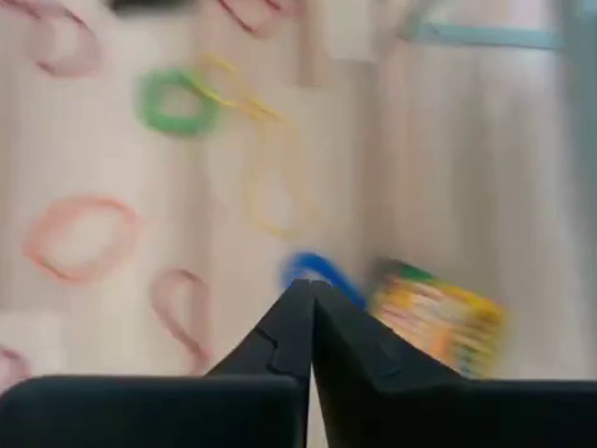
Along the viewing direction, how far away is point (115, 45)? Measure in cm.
I'd estimate 27.9 centimetres.
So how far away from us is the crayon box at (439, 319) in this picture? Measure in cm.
Approximately 28.0 centimetres.
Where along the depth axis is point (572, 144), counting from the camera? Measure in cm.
About 36.2 centimetres.
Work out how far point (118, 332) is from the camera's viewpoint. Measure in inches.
Close to 10.1 inches.
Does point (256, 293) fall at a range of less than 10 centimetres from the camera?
no
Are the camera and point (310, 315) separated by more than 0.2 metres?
no
